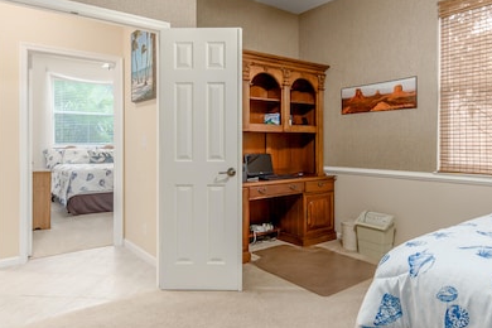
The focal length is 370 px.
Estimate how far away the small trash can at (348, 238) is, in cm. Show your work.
Endpoints: (348, 220), (349, 251)
Physical size ≈ 32.6 cm
Apparent size = √((349 - 348)² + (251 - 220)²) = 31 px
Depth = focal length × physical size / apparent size = 370 × 32.6 / 31 = 389.1 cm
